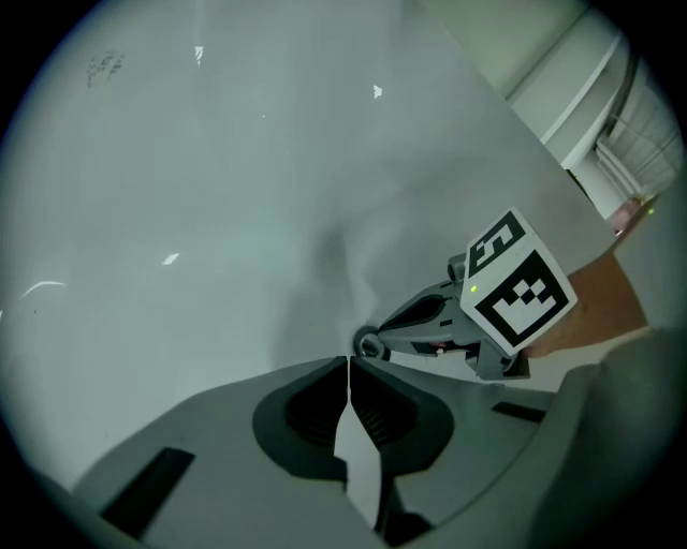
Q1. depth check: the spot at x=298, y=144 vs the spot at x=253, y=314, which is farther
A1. The spot at x=298, y=144.

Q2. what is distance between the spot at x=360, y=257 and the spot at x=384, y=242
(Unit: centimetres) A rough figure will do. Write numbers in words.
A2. Five centimetres.

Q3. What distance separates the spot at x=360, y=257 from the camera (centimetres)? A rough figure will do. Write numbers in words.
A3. Twenty-four centimetres.

